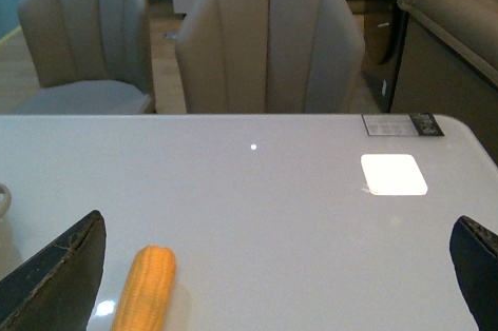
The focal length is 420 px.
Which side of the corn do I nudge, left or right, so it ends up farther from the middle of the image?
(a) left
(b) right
(b)
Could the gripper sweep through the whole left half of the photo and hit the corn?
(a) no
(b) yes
(b)
